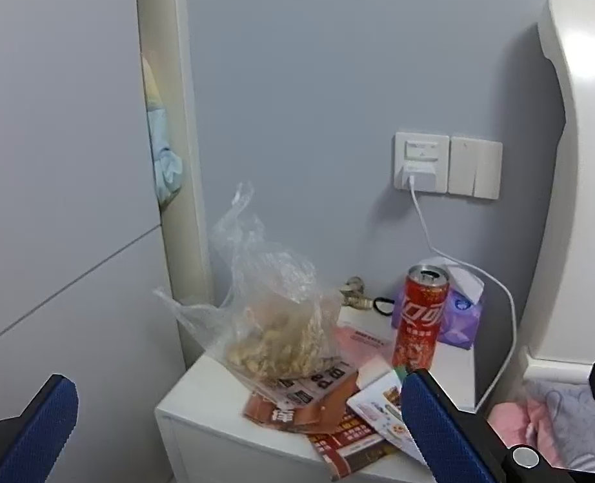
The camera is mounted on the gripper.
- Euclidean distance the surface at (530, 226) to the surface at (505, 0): 0.349 meters
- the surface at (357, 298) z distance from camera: 0.661 meters
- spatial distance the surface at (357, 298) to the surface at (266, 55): 0.424 meters
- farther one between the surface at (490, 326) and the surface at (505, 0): The surface at (490, 326)
